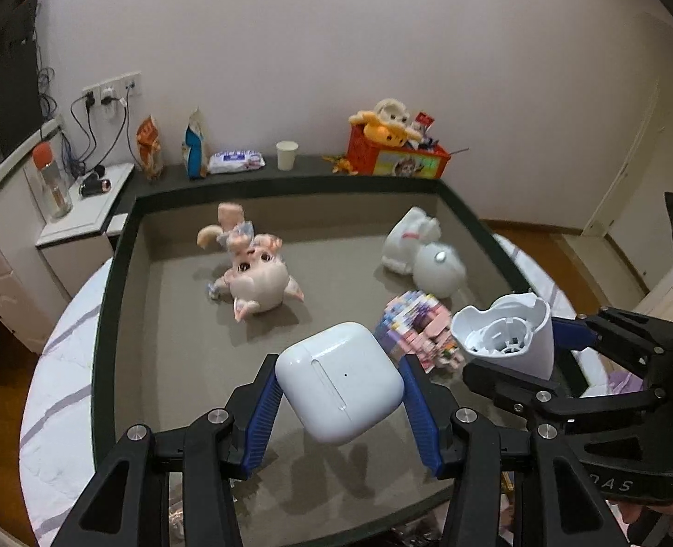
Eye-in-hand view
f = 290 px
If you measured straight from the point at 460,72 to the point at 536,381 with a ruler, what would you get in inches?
As the crow flies, the point at 460,72 to the point at 536,381 is 49.9 inches.
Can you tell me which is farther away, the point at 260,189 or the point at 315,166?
Comparing how far the point at 260,189 and the point at 315,166 are from the camera, the farther is the point at 315,166.
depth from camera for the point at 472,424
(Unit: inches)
The camera's distance to the point at 472,424 comes out to 2.7 inches.
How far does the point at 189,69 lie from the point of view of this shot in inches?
In this image, the depth of the point at 189,69 is roughly 26.3 inches.
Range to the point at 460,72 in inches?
The range from the camera to the point at 460,72 is 35.0 inches.
